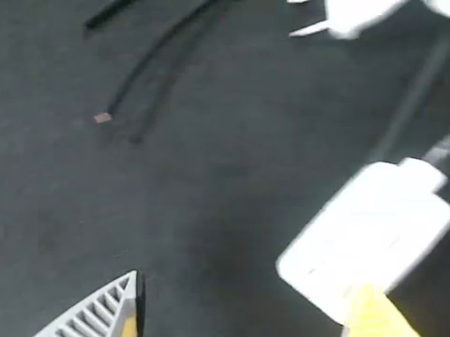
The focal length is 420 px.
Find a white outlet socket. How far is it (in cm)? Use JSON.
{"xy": [369, 243], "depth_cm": 13.6}
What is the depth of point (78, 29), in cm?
18.1
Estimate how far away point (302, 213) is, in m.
0.16
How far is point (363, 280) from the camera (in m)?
0.13
